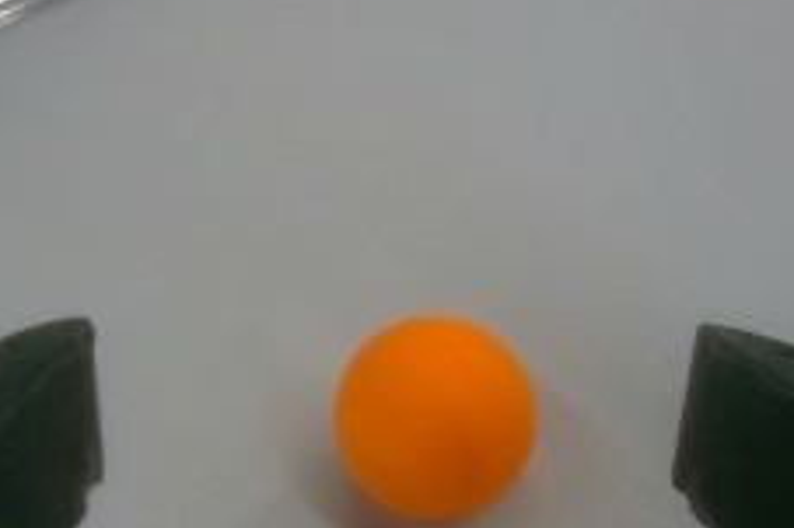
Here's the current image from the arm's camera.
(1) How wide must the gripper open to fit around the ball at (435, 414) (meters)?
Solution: Somewhere near 0.039 m.
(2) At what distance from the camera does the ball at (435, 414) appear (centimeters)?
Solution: About 14.0 cm.
